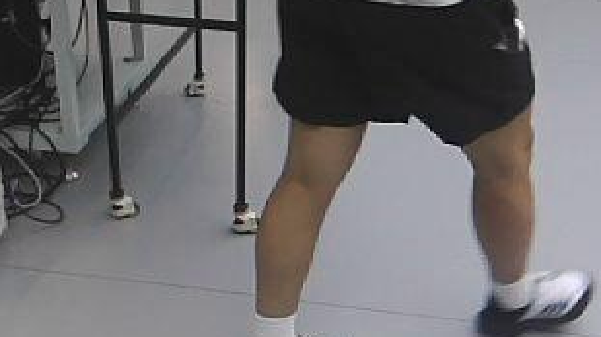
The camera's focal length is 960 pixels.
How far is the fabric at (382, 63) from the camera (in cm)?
158.9
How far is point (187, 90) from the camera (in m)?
3.450
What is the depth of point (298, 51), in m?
1.603
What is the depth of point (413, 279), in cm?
234.6
